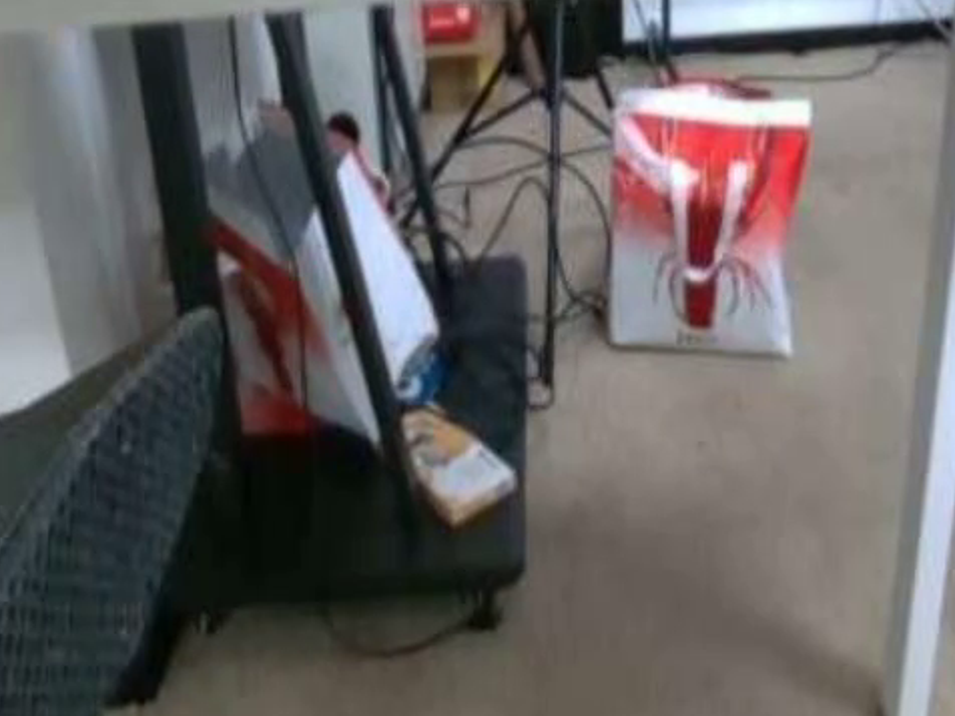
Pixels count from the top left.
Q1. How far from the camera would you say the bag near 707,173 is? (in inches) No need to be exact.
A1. 57

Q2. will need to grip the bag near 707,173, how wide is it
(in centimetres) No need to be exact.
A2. 26

